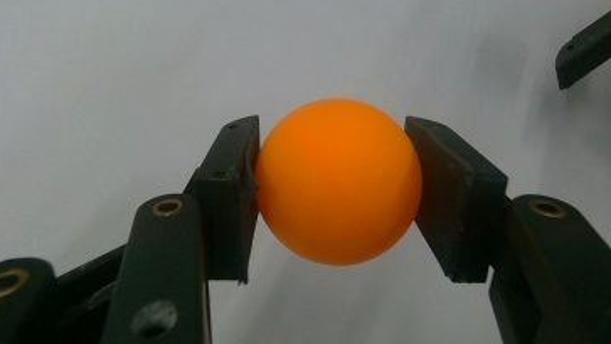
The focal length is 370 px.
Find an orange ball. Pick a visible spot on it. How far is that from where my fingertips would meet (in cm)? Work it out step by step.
Where the fingertips would meet: pixel (327, 148), depth ≈ 11.2 cm
Orange ball: pixel (337, 169), depth ≈ 8.3 cm
Ahead = object depth - fingertip depth = 8.3 - 11.2 = -2.9 cm
Right of the fingertips ≈ 0.0 cm
Down from the fingertips ≈ 0.4 cm
Total distance = √(ahead² + right² + down²) = √((-2.9)² + 0.0² + 0.4²) = 2.9 cm
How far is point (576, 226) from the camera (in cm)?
6.6
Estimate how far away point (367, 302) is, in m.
0.147
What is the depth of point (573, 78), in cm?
18.0
